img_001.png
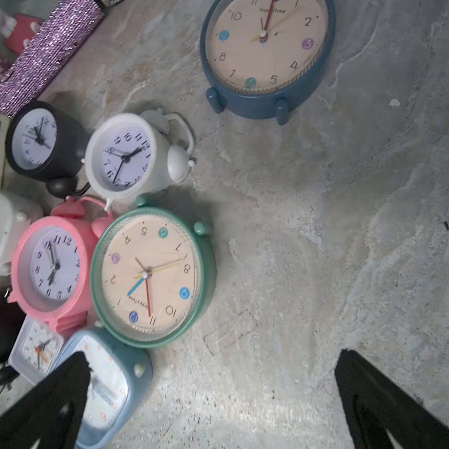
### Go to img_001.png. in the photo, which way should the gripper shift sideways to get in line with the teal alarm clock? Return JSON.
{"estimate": "left"}

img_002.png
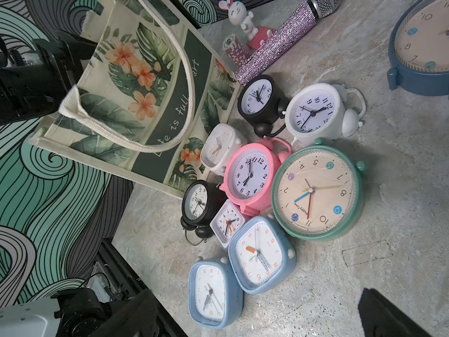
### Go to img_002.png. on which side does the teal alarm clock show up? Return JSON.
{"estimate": "right"}

